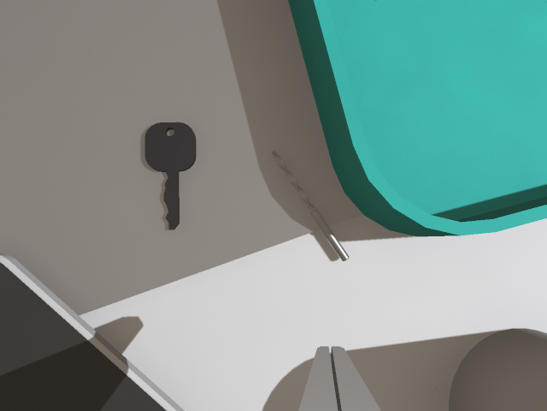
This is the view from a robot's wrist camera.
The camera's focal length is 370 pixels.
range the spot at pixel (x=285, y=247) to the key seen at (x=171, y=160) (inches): 2.6
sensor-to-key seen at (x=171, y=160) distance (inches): 6.8
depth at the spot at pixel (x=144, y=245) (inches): 6.8
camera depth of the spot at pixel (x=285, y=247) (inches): 7.0
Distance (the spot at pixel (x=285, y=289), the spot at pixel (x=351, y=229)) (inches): 1.7
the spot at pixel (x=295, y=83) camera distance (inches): 7.2
